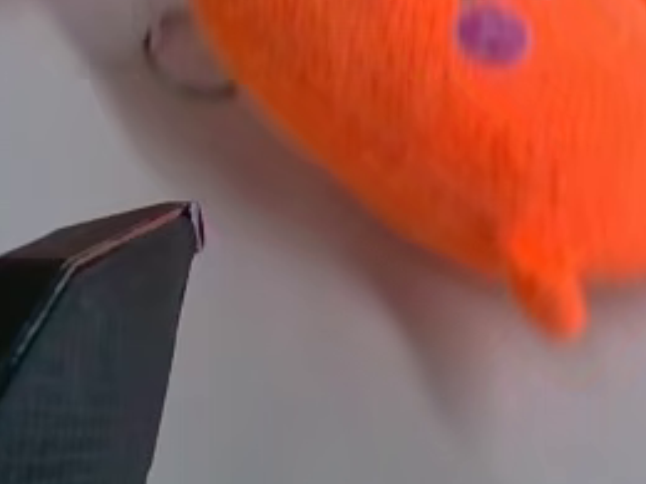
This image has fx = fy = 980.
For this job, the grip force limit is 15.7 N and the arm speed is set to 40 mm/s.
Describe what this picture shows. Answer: A blurry, bright orange knitted item with a purple spot and a small nub lies on a pale surface, with a dark gripper finger at the lower left.
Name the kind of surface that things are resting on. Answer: A plain, pale grey or white surface
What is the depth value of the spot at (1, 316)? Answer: 7.2cm.
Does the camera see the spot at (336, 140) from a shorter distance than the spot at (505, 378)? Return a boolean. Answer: True
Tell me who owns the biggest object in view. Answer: I can't tell who owns it from the photo.
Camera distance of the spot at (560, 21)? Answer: 14.2cm.
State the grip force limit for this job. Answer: The grip force limit is 15.7 N.
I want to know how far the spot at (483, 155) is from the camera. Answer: 13.9cm.
